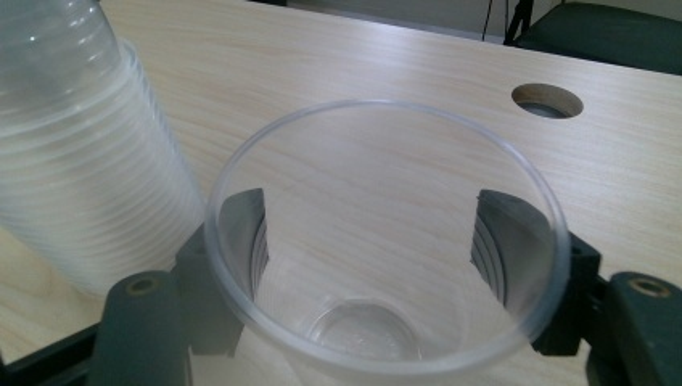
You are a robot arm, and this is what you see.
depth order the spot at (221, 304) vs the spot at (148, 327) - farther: the spot at (221, 304)
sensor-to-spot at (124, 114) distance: 0.118 metres
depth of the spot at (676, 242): 0.172 metres
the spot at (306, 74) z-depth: 0.302 metres
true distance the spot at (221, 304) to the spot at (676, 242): 0.215 metres
